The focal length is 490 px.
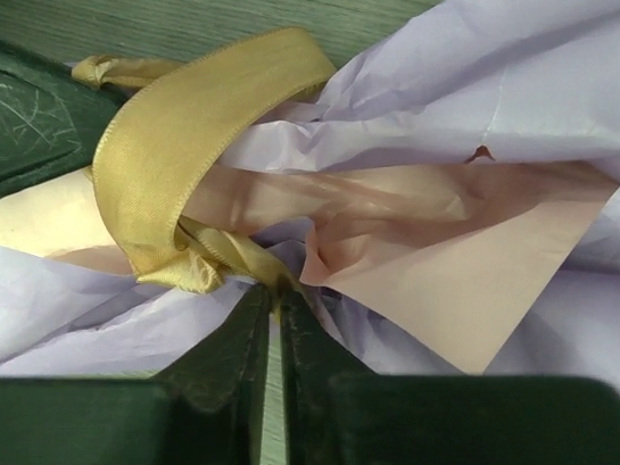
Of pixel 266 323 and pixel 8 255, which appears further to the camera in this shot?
pixel 8 255

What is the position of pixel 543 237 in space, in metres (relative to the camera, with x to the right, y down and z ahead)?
(0.052, 0.001, 0.113)

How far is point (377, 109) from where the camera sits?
0.394ft

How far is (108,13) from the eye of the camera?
213 mm

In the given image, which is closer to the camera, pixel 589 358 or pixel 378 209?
pixel 589 358

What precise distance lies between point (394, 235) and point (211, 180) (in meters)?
0.054

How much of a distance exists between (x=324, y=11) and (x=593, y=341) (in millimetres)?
153

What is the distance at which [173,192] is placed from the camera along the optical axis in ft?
0.361

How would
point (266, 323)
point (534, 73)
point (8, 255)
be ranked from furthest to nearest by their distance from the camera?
point (8, 255) > point (266, 323) > point (534, 73)

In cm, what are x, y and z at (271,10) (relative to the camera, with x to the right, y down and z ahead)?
(-1.6, -9.1, 20.3)

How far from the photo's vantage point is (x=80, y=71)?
111mm

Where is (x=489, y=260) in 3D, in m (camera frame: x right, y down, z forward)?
(0.041, 0.007, 0.114)

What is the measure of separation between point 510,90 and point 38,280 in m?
0.171

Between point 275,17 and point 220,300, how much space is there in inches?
4.72

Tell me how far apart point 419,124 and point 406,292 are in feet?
0.125

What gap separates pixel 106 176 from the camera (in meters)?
0.115

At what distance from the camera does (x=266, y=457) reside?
21.5 centimetres

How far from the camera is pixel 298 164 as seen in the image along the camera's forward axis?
116 mm

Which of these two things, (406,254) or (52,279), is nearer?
(406,254)

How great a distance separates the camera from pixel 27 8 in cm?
21.9

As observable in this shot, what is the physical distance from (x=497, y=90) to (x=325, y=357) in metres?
0.064

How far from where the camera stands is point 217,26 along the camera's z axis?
0.206 meters

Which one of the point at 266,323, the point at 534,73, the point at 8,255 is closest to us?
the point at 534,73
